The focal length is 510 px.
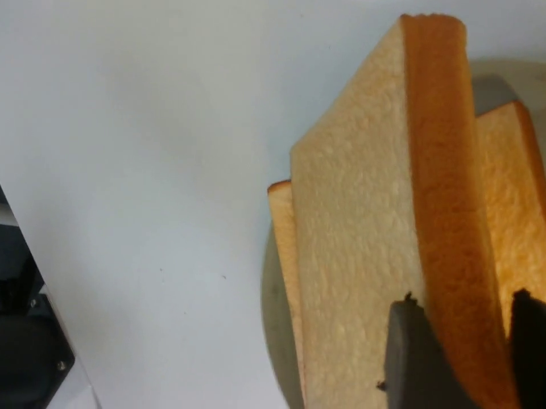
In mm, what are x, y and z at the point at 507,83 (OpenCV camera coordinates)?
(93, -48, 209)

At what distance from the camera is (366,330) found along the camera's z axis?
141 mm

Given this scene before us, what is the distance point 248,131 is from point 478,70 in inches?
5.57

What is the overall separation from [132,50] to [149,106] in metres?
0.063

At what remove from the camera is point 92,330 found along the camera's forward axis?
1.272 feet

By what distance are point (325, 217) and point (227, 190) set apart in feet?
0.508

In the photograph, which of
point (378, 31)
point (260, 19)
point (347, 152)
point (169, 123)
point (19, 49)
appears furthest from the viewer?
point (19, 49)

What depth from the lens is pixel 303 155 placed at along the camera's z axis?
19.8 centimetres

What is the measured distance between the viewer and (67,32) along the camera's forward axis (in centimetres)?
50.1

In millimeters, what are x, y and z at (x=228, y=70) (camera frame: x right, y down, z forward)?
(-29, -88, 339)

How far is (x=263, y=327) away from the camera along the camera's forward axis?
26.5 centimetres

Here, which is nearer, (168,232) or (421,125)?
(421,125)

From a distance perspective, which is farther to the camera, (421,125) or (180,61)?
(180,61)

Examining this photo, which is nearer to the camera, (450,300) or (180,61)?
(450,300)

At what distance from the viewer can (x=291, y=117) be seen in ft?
0.972

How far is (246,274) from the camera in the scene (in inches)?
11.81

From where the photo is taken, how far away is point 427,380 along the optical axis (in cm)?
8.3

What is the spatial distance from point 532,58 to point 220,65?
195 millimetres

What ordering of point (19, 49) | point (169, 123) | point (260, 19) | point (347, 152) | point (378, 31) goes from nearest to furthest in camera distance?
point (347, 152)
point (378, 31)
point (260, 19)
point (169, 123)
point (19, 49)

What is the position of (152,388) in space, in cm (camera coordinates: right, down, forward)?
(-7.9, 12.0, 33.5)

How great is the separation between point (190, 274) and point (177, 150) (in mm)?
89

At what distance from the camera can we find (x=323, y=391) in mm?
172

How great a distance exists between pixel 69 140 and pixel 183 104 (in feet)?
0.510
